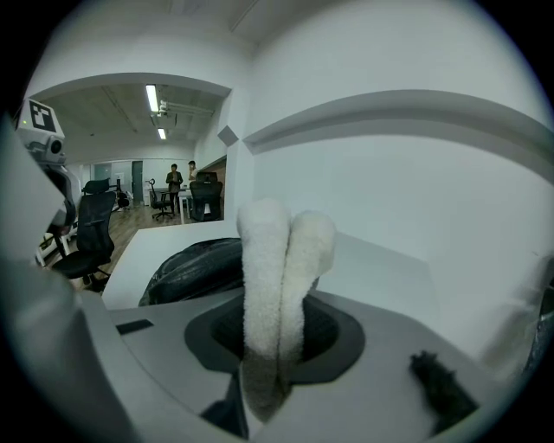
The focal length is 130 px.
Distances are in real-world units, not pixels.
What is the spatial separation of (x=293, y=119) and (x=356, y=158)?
0.52 meters

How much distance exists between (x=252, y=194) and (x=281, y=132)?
75.3 cm

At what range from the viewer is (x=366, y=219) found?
2.026ft

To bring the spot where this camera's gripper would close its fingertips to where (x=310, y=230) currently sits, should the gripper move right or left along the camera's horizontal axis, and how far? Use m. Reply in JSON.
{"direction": "right", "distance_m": 0.030}

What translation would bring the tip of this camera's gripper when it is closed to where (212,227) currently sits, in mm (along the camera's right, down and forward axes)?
(-336, -20, 529)

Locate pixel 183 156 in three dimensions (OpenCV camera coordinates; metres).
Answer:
(-4.289, -2.950, 4.732)

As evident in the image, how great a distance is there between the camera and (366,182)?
0.59 m

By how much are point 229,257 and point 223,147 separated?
2.34 m

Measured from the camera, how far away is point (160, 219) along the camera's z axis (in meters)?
2.92

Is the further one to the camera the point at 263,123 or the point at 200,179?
the point at 200,179

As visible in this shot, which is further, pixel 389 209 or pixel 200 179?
pixel 200 179

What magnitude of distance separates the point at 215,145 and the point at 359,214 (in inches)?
112.78

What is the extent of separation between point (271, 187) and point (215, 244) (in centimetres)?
95.5

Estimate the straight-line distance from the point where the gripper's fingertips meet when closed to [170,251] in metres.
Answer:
0.46

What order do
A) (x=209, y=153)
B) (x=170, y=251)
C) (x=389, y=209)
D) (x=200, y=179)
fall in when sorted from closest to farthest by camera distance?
(x=170, y=251) < (x=389, y=209) < (x=200, y=179) < (x=209, y=153)

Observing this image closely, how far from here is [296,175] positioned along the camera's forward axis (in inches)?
37.83

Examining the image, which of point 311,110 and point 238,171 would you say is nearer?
point 311,110

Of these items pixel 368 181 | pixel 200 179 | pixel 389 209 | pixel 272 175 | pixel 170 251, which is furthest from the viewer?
pixel 200 179

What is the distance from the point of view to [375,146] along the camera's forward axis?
524mm

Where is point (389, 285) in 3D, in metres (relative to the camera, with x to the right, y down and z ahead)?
(0.326, 0.190, 0.292)

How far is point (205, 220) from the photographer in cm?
204.4

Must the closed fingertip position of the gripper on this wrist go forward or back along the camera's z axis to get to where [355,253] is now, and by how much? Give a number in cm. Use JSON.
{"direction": "forward", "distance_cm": 37.7}

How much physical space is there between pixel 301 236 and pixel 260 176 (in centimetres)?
134.8

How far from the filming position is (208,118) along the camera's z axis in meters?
3.02

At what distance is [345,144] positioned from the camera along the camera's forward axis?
2.110 ft

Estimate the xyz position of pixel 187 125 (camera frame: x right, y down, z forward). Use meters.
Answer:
(-3.319, -3.529, 3.524)

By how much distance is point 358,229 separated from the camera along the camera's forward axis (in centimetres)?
65.6
